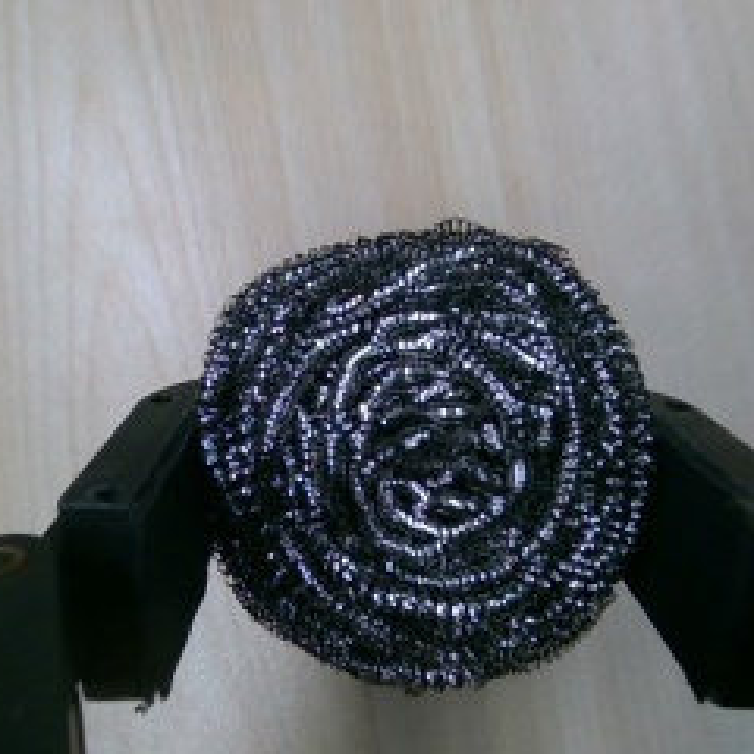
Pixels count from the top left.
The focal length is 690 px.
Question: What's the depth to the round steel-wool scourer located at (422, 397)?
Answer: 6.5 cm

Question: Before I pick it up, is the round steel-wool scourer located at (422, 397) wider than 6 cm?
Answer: No

